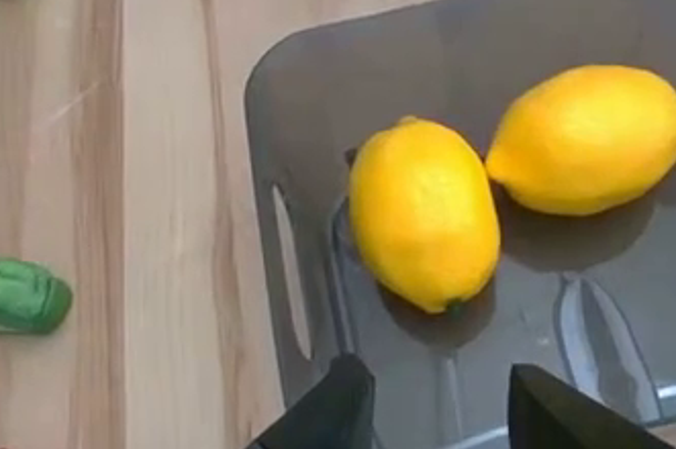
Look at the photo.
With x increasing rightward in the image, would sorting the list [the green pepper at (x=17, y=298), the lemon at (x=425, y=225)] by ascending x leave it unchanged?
yes
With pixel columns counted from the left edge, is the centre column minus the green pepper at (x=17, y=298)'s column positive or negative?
positive
